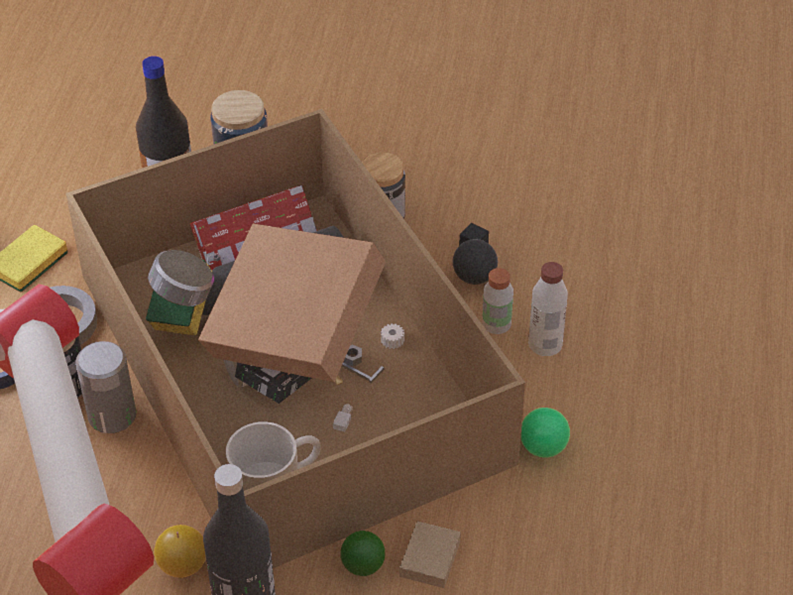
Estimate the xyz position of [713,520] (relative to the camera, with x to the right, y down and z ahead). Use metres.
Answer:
(0.412, 0.289, 2.138)

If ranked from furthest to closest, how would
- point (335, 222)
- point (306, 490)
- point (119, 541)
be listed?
point (335, 222), point (306, 490), point (119, 541)

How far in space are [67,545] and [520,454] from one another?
0.773 m

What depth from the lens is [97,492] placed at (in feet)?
5.606

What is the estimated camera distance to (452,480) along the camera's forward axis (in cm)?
215.0

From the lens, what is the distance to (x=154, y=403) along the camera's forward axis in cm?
224.3

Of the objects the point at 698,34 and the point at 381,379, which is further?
the point at 698,34

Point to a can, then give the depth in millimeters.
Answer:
(106, 387), 2166 millimeters

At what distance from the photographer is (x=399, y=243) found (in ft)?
7.576

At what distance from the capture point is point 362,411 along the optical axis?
226.2 centimetres

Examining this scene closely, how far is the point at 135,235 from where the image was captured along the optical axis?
2427 millimetres

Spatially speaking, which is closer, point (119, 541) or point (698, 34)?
point (119, 541)

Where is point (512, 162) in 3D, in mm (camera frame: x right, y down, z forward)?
(185, -215, 2615)

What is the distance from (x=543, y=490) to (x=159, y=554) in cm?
51.0

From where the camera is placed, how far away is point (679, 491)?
217.0 cm

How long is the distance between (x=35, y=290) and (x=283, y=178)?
1.890 feet

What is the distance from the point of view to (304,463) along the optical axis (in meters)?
2.169

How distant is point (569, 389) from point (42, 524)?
73.8cm
